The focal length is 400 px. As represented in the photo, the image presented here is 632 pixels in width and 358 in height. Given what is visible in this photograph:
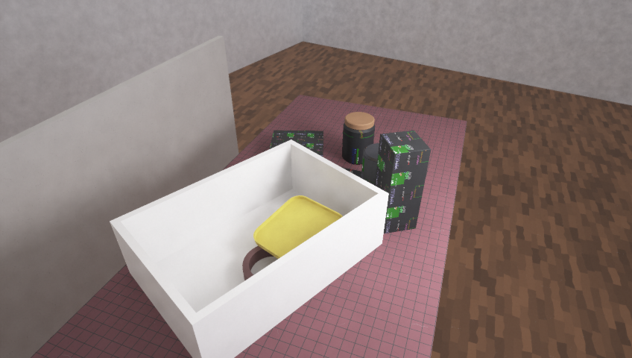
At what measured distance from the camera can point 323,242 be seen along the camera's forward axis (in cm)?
61.2

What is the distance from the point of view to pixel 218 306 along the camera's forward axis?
50.3 centimetres

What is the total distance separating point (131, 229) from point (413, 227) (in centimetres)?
51.5

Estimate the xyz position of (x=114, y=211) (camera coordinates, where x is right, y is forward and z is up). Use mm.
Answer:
(-523, 1037, -84)

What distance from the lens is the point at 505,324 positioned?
164.6 cm

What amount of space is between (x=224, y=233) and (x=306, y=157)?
0.221m

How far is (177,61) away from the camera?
114.7 centimetres

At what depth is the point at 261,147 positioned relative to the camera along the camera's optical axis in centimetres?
105.7

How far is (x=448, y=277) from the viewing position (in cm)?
185.2

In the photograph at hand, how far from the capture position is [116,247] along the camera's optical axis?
107.1cm

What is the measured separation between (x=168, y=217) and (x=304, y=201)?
9.88 inches

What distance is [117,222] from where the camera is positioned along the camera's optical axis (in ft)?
2.076

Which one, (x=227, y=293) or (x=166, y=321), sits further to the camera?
(x=166, y=321)

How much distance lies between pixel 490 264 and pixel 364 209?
1.509m

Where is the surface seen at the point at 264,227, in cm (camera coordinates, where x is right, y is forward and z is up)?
(-9.6, 75.0, -9.0)

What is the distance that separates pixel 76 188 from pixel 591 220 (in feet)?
7.922

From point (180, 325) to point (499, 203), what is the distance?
2.151m

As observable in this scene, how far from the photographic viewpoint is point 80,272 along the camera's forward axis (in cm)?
97.6

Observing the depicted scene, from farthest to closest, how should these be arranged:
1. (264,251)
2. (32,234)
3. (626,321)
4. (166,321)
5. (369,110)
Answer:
(626,321) > (369,110) > (32,234) > (264,251) > (166,321)

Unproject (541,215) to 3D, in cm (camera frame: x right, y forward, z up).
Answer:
(124.8, 221.3, -20.0)

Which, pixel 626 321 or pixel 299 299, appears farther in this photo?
pixel 626 321

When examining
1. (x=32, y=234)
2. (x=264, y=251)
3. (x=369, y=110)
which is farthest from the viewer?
(x=369, y=110)
